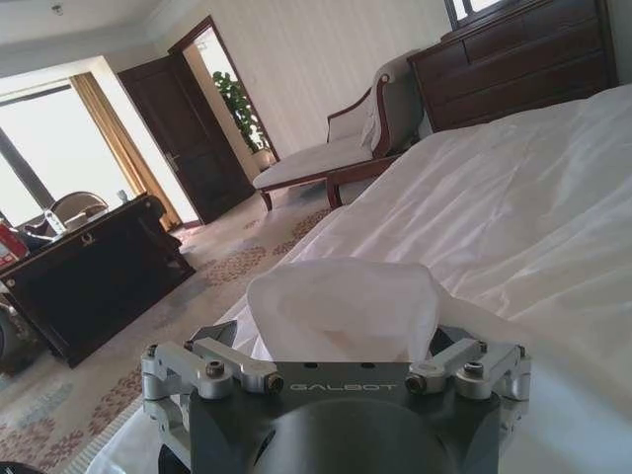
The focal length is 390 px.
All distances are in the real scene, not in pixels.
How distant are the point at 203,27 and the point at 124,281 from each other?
2952 millimetres

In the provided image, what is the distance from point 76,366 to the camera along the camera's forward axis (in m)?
2.673

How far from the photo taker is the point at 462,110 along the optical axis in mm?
2803

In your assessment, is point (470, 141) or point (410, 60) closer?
point (470, 141)

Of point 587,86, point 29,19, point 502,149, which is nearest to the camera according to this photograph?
point 502,149

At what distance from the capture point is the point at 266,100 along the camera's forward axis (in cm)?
437.5

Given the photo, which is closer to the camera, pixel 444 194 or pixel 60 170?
pixel 444 194

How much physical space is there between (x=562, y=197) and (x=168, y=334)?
2375 millimetres

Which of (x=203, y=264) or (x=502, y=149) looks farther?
(x=203, y=264)

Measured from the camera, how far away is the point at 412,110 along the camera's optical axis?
10.542ft

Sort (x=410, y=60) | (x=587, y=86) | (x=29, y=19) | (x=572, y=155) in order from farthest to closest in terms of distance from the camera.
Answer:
(x=29, y=19) > (x=410, y=60) > (x=587, y=86) > (x=572, y=155)

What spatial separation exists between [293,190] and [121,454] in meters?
4.149

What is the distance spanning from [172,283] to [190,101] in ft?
8.790

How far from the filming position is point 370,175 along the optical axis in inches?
69.98

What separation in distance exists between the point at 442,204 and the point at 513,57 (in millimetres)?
2133

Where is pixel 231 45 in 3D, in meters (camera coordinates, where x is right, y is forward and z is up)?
(-0.882, 4.229, 2.139)

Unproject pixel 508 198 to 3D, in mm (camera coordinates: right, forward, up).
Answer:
(404, 793, 85)

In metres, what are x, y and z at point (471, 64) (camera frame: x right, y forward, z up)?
(1.088, 2.616, 1.197)

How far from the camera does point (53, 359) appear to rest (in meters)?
2.979

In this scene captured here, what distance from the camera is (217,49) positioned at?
4.632 meters

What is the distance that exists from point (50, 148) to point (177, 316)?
3458mm

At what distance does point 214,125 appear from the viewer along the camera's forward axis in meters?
5.104

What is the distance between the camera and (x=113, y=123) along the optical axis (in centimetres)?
484.7
